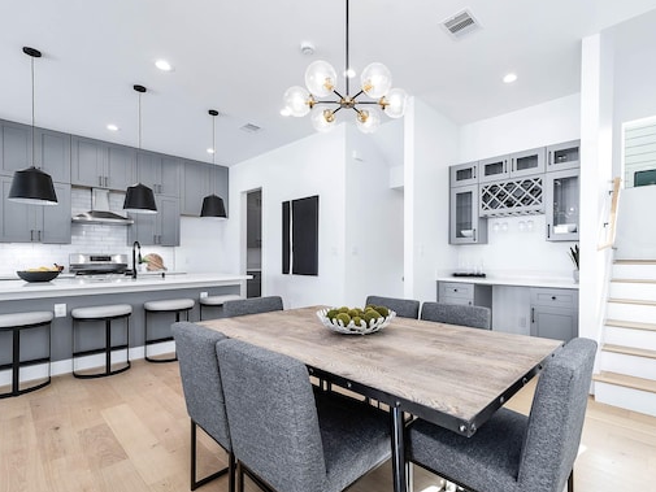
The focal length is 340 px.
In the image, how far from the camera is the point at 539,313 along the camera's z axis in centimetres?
320

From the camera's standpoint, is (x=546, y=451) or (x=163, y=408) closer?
(x=546, y=451)

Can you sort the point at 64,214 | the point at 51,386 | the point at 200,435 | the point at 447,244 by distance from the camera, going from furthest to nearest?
the point at 64,214 > the point at 447,244 > the point at 51,386 > the point at 200,435

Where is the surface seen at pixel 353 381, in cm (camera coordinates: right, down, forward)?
(9, 46, 113)

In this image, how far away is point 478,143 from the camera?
4359mm

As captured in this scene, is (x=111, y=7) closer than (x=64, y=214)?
Yes

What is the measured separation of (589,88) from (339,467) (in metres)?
3.36

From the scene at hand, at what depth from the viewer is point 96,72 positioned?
11.5ft

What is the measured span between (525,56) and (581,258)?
186 cm

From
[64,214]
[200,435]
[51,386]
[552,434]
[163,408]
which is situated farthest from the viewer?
[64,214]

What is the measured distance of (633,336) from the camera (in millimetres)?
2564

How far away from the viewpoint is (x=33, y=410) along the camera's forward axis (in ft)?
9.12

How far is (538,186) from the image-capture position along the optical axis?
3545mm

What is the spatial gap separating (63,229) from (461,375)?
19.4ft

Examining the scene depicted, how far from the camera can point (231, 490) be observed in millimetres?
1337

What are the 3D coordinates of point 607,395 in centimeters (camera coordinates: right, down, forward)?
(219, 117, 240)

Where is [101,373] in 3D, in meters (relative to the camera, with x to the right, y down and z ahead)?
(-2.17, 1.25, 3.54)

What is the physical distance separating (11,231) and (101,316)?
2.60 m

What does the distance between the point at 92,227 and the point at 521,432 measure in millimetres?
6305

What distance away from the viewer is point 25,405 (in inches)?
113

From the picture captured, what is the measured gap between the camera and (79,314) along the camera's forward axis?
11.1 feet

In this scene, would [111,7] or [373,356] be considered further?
[111,7]

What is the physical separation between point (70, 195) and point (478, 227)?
5.71 meters
